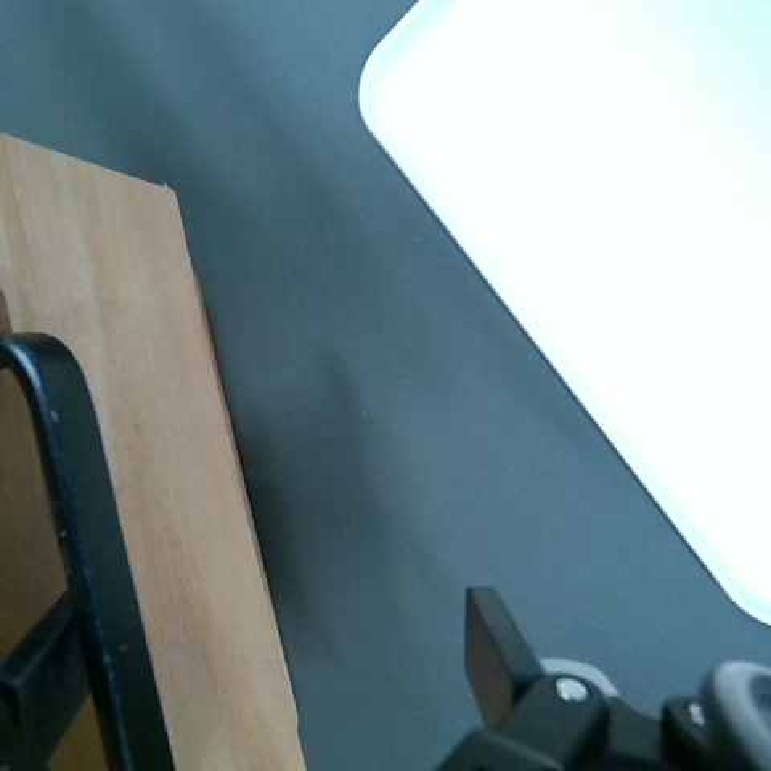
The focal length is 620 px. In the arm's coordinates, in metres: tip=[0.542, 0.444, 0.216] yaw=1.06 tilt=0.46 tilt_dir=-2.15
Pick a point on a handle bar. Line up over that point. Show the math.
Handle bar: at (60, 466)
Spot straight below the gripper: (477, 438)
Gap right in the picture ≈ -0.029 m
Gap up in the picture ≈ 0.039 m (measured parallel to the ground, though from here the point appears below the landing spot)
Picture right, in the arm's axes = (cos(yaw), sin(yaw)) = (cos(1.06), sin(1.06)) = (0.489, 0.872)
Picture up, in the arm's axes = (-sin(yaw), cos(yaw)) = (-0.872, 0.489)
Move = gap right × picture right + gap up × picture up = -0.029 × (0.489, 0.872) + 0.039 × (-0.872, 0.489) = (-0.048, -0.006) m
New position = tip + move = (0.542, 0.444) + (-0.048, -0.006) = (0.494, 0.438) m
Length of the move = √((-0.048)² + (-0.006)²) = 0.048 m
Lined up before the move (within 0.02 m)? 0.048 ≥ 0.02, so no
